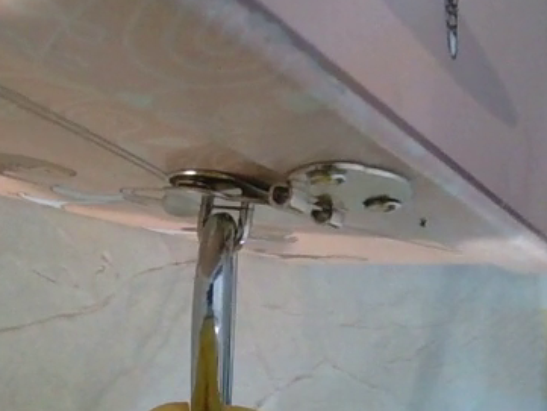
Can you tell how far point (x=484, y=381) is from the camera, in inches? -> 16 in.
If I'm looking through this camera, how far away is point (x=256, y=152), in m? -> 0.07 m.
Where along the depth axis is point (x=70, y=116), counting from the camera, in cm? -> 6 cm.
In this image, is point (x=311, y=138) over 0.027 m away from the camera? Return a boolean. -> True
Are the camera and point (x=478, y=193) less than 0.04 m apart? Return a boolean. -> False
